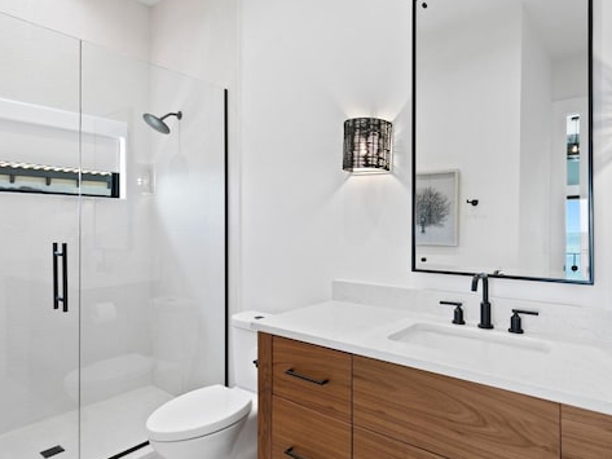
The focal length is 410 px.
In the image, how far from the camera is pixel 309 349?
1.38 m

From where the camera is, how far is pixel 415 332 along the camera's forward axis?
1.51 meters

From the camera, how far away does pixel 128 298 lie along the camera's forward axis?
2495 mm

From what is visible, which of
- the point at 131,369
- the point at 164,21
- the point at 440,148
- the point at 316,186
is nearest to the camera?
the point at 440,148

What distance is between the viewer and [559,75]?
133cm

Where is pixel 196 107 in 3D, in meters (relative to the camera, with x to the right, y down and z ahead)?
(-0.67, -0.76, 2.58)

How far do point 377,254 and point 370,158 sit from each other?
43 centimetres

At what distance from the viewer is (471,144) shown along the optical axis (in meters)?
1.55

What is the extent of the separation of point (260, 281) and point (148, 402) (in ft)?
3.17

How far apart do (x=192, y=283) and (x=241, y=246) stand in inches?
16.8

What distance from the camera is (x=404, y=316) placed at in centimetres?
163

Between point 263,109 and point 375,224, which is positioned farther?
point 263,109

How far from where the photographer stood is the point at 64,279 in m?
2.26

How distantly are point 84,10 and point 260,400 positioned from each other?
8.73 ft

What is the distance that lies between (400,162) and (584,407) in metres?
1.14

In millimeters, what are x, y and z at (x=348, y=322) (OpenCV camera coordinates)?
(163, 347, 1530)

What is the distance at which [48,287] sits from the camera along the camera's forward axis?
2.28 m

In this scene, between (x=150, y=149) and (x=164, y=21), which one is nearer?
(x=150, y=149)

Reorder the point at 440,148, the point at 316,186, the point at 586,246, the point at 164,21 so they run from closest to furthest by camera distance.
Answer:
the point at 586,246, the point at 440,148, the point at 316,186, the point at 164,21

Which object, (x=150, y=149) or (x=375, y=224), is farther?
(x=150, y=149)

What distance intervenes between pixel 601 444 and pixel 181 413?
1500 millimetres

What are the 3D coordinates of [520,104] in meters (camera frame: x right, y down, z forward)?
(0.78, -0.46, 1.43)

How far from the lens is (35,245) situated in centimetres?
226
